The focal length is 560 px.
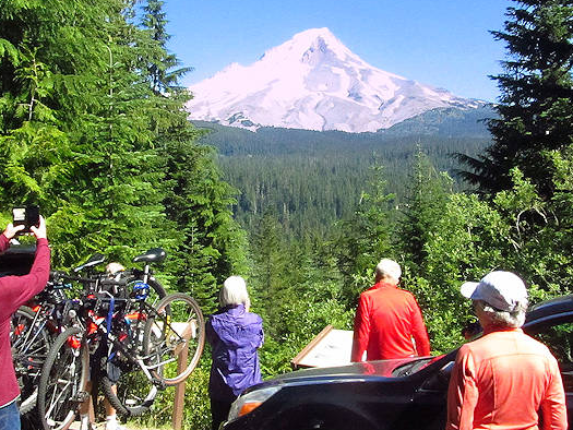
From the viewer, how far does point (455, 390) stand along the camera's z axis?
2729 mm

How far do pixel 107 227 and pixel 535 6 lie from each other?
55.5 feet

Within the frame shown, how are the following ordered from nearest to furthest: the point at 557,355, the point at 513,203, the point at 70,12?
the point at 557,355 → the point at 70,12 → the point at 513,203

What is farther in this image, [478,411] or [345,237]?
[345,237]

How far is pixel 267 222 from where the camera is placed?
67649 mm

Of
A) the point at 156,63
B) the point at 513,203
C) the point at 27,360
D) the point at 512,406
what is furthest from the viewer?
the point at 156,63

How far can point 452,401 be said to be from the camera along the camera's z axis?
274cm

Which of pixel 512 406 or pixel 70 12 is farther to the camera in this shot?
pixel 70 12

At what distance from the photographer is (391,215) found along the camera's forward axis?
1217 inches

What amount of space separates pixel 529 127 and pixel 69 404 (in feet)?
57.0

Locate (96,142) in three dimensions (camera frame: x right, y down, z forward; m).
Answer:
(-4.20, -1.60, 12.42)

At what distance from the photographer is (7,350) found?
347 centimetres

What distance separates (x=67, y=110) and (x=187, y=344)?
594 centimetres

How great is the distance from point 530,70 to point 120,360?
18278 millimetres

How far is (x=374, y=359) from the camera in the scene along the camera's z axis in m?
5.48

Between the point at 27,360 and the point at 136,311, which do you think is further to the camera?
the point at 136,311

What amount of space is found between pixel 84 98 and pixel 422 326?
7933 mm

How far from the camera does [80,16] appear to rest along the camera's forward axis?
40.5 ft

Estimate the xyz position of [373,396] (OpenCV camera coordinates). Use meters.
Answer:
(0.58, 1.21, 3.74)

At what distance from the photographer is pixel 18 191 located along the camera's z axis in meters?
9.14

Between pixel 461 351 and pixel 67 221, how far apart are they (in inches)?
311

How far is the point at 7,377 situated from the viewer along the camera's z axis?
11.2 feet

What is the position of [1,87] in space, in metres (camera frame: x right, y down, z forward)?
(-5.09, -2.27, 10.05)
